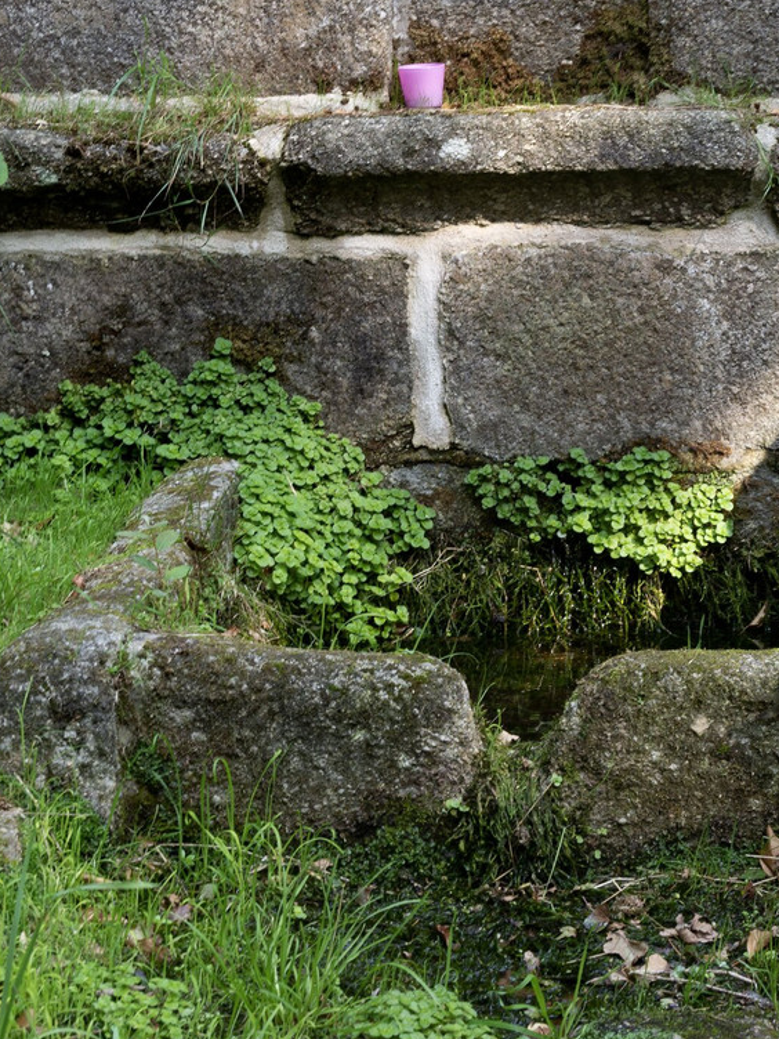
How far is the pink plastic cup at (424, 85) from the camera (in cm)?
353.5
